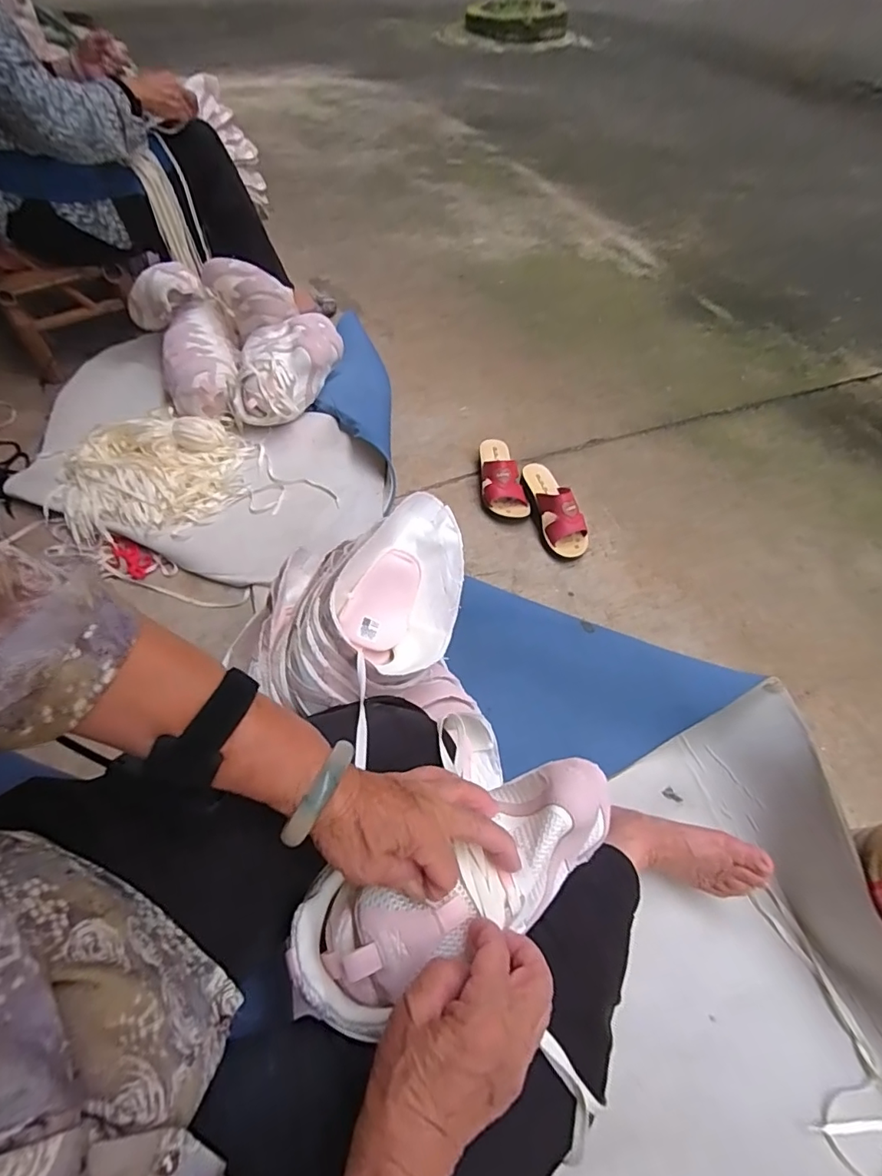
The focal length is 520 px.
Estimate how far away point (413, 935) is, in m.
0.34
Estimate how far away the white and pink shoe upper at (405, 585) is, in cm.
60.7
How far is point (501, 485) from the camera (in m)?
1.04
